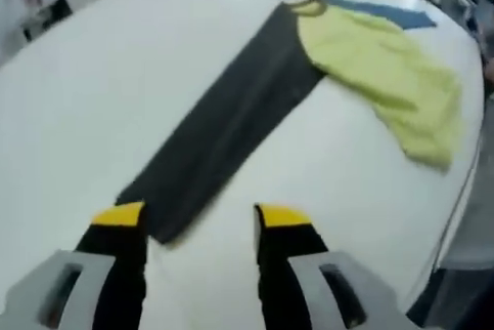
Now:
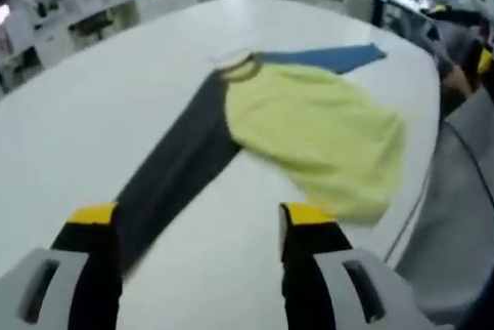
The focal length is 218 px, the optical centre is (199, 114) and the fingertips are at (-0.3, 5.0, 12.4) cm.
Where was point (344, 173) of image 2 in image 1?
[422, 115]
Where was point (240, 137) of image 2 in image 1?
[322, 64]
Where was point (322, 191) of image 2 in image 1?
[405, 127]
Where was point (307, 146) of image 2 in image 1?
[388, 81]
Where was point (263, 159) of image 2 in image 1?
[347, 88]
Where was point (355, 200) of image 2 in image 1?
[432, 143]
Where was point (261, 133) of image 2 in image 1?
[341, 64]
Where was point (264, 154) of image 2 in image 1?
[348, 83]
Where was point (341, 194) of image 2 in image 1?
[420, 134]
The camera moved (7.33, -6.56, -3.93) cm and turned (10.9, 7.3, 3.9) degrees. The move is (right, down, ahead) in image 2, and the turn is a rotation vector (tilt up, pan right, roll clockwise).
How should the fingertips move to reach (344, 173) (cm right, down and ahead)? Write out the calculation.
Same point in image 1: (422, 115)
Lens distortion: too large to triangulate
Depth by eye ≈ 25.0 cm
Right of the camera ≈ 20.5 cm
Down from the camera ≈ 8.3 cm
From the fingertips = (right, down, depth) - fingertips = (20.5, 8.3, 25.0) - (-0.3, 5.0, 12.4) = (20.8, 3.3, 12.6) cm
Between the fingers? no
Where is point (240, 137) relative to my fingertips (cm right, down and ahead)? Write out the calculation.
Same point in image 1: (322, 64)
Lens distortion: too large to triangulate
Depth by eye ≈ 34.0 cm
Right of the camera ≈ 6.6 cm
Down from the camera ≈ 3.6 cm
From the fingertips = (right, down, depth) - fingertips = (6.6, 3.6, 34.0) - (-0.3, 5.0, 12.4) = (6.9, -1.4, 21.6) cm
Between the fingers? no
